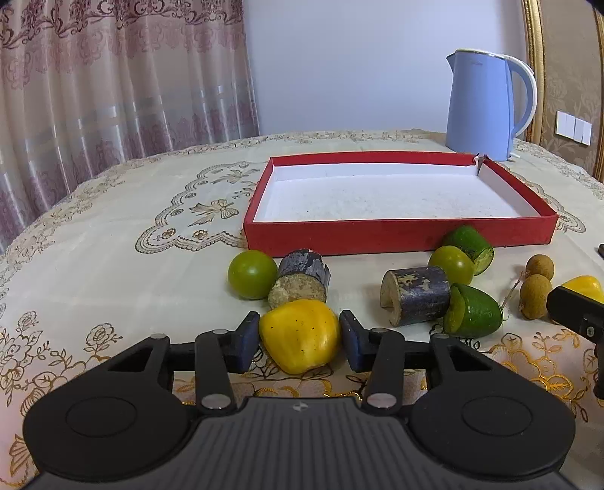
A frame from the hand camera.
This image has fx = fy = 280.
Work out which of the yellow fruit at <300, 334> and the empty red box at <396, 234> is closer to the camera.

the yellow fruit

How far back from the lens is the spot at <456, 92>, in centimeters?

45.1 centimetres

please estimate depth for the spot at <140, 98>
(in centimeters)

80.8 centimetres

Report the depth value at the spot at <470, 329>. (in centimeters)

13.4 centimetres

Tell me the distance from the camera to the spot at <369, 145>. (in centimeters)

52.5 centimetres

